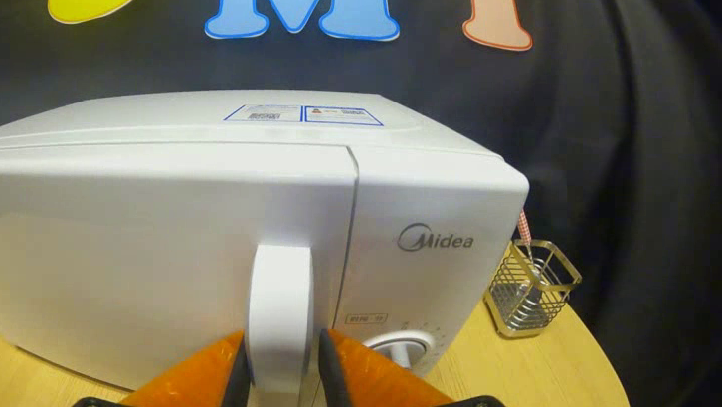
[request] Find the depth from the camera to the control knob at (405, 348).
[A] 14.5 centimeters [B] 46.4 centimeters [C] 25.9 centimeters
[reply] [A] 14.5 centimeters
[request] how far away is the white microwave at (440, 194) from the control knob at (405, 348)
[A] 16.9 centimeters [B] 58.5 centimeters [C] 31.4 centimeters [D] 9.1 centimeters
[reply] [D] 9.1 centimeters
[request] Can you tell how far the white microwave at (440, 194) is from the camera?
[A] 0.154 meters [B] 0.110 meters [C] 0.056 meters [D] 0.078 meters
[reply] [B] 0.110 meters
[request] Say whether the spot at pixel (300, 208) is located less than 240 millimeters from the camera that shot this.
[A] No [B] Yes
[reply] [B] Yes
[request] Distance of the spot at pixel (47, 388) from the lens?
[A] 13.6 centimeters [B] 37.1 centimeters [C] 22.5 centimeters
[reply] [A] 13.6 centimeters
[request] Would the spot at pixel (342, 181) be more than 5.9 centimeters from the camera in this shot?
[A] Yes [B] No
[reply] [A] Yes
